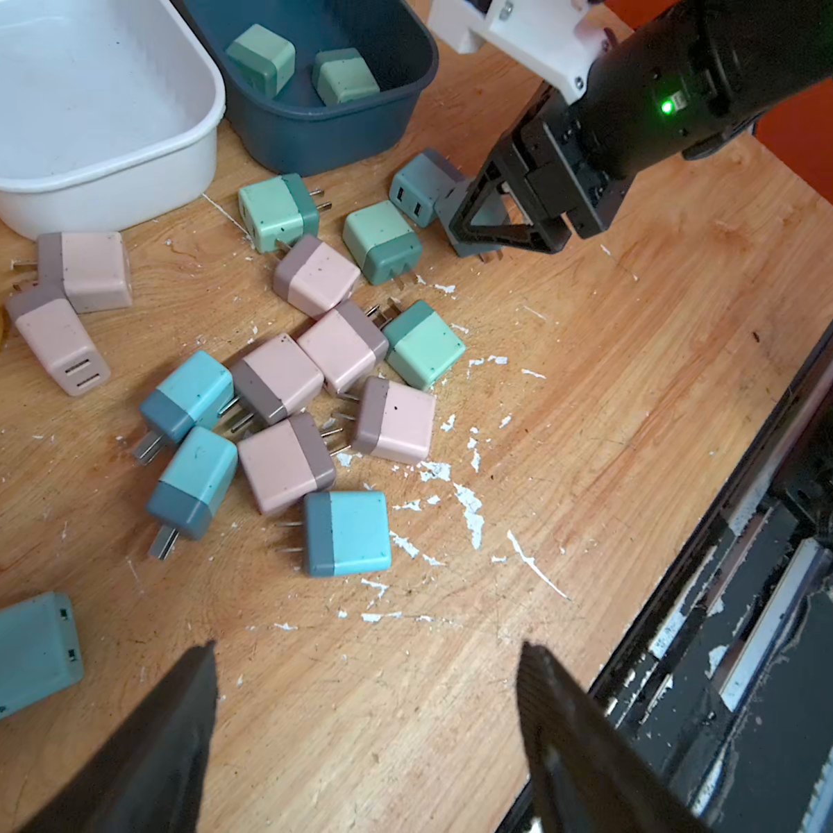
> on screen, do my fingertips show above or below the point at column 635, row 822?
above
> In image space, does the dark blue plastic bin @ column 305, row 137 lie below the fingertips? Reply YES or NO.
NO
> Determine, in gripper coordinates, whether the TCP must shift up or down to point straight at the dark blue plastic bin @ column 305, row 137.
up
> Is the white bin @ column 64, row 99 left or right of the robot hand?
left
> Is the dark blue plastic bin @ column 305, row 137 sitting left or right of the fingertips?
left
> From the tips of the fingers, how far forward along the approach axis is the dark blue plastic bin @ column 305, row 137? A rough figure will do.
30 cm
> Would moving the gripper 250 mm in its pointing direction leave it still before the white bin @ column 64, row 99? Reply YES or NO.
YES
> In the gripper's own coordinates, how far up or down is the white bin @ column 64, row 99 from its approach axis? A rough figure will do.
12 cm up
